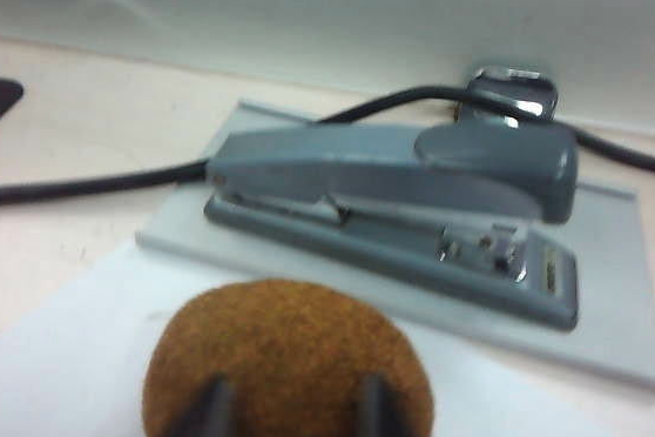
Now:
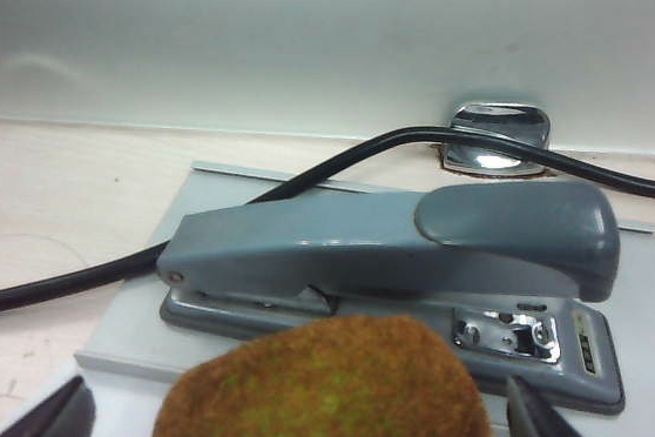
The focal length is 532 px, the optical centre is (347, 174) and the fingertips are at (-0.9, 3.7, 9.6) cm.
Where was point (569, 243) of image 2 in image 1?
[535, 170]
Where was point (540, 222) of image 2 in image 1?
[514, 153]
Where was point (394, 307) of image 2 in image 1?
[394, 224]
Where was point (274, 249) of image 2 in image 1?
[298, 160]
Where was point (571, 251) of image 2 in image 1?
[534, 176]
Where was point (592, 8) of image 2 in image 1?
out of view
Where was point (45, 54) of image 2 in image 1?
out of view
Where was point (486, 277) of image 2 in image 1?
[466, 197]
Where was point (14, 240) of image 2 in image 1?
[88, 145]
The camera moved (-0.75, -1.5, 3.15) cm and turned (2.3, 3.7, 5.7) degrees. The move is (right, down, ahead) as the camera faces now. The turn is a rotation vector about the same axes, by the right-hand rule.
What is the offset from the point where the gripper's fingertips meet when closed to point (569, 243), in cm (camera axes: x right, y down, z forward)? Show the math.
Same point in image 1: (535, 170)
Lens distortion: small
Corrected for the turn = (535, 170) rotated by (-2.3, -3.7, -5.7) degrees = (497, 175)
Parallax in x = 497 − 569 = -72 px
Pixels from centre = 497 − 347 = 150 px
Depth = (focal length × move right − pixels from centre × move ahead) / parallax = (532 × (-0.75) − 150 × 3.15) / (-72) = (-399 − 472.5) / (-72) = -871.5 / (-72) = 12.1 cm
Right of the camera = (x − centre x) × depth / focal length = (569 − 347) × 12.1 / 532 = 5.0 cm
Down from the camera = (y − centre y) × depth / focal length = (243 − 174) × 12.1 / 532 = 1.6 cm
Offset = (right, down, depth) − fingertips = (5.0, 1.6, 12.1) − (-0.9, 3.7, 9.6) = (5.9, -2.1, 2.5) cm
If I closed now, would that point be between the fingertips? no
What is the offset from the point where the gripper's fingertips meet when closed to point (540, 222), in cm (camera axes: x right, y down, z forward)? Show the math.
Same point in image 1: (514, 153)
Lens distortion: small
Corrected for the turn = (514, 153) rotated by (-2.3, -3.7, -5.7) degrees = (475, 160)
Parallax in x = 475 − 540 = -65 px
Pixels from centre = 475 − 347 = 128 px
Depth = (focal length × move right − pixels from centre × move ahead) / parallax = (532 × (-0.75) − 128 × 3.15) / (-65) = (-399 − 403.2) / (-65) = -802.2 / (-65) = 12.3 cm
Right of the camera = (x − centre x) × depth / focal length = (540 − 347) × 12.3 / 532 = 4.5 cm
Down from the camera = (y − centre y) × depth / focal length = (222 − 174) × 12.3 / 532 = 1.1 cm
Offset = (right, down, depth) − fingertips = (4.5, 1.1, 12.3) − (-0.9, 3.7, 9.6) = (5.4, -2.6, 2.7) cm
If I closed now, would that point be between the fingertips? no
